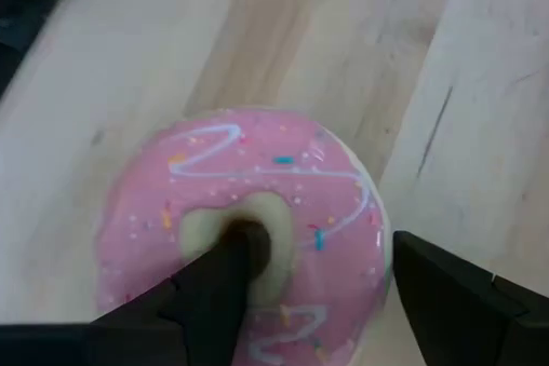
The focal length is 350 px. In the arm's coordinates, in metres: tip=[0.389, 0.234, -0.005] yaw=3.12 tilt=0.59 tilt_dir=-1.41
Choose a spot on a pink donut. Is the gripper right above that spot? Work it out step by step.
Pink donut: pixel (245, 239)
Where the gripper would land: (330, 252)
Error right in the picture ≈ -0.022 m
Error up in the picture ≈ 0.003 m
Picture right, in the arm's axes = (cos(yaw), sin(yaw)) = (cos(3.12), sin(3.12)) = (-1.000, 0.022)
Picture up, in the arm's axes = (-sin(yaw), cos(yaw)) = (-0.022, -1.000)
Move = error right × picture right + error up × picture up = -0.022 × (-1.000, 0.022) + 0.003 × (-0.022, -1.000) = (0.022, -0.003) m
Goal = tip + move = (0.389, 0.234) + (0.022, -0.003) = (0.411, 0.231) m
Length of the move = √(0.022² + (-0.003)²) = 0.022 m
Lined up (within 0.02 m)? 0.022 ≥ 0.02, so no
